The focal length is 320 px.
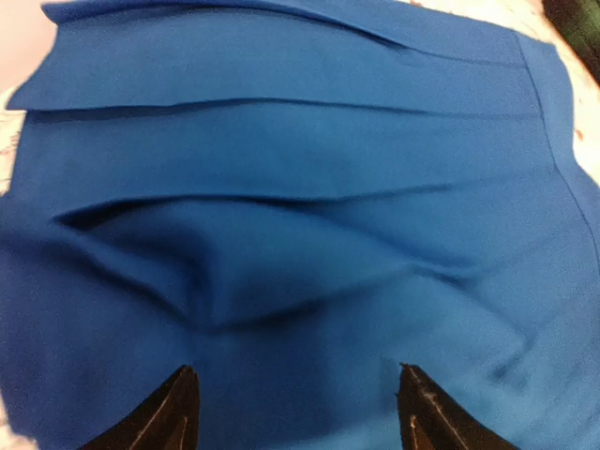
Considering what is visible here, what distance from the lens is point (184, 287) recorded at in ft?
0.455

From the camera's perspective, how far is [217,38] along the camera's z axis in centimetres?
17.1

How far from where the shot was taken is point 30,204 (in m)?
0.135

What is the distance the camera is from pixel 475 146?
0.585ft

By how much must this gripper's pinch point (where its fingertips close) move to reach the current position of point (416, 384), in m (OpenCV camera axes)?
(0.033, -0.005, -0.015)

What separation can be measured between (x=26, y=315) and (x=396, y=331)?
0.190 metres

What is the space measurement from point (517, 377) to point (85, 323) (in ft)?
0.780

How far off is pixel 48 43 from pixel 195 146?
0.535ft

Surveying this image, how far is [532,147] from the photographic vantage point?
18.4 cm

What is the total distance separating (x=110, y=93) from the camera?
15.6 cm

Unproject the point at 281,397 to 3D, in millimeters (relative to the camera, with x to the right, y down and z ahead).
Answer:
(-7, 80, 129)

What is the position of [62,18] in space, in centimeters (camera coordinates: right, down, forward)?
(-17.4, -15.0, 15.9)

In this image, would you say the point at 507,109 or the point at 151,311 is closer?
the point at 151,311

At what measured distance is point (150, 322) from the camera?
0.439 ft

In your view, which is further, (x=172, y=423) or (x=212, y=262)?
(x=212, y=262)

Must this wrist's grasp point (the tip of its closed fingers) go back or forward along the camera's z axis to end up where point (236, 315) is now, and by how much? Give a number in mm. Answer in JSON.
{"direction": "forward", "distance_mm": 43}

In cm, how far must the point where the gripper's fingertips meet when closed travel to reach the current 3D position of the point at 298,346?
4.3

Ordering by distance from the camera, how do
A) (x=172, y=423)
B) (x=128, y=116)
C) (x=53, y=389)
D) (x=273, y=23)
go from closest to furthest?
(x=172, y=423), (x=53, y=389), (x=128, y=116), (x=273, y=23)

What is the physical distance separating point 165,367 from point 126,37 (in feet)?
0.654

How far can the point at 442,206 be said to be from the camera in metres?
0.164

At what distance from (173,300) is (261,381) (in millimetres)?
54

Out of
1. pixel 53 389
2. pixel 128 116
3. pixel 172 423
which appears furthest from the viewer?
pixel 128 116

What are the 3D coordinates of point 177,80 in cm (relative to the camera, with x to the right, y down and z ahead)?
(-6.8, -8.0, 16.1)

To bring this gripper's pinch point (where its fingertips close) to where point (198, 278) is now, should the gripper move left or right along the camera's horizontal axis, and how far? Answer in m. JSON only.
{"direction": "left", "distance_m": 0.045}

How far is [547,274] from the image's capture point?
0.160m

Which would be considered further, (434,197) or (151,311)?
(434,197)

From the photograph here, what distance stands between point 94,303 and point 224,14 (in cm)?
18.9
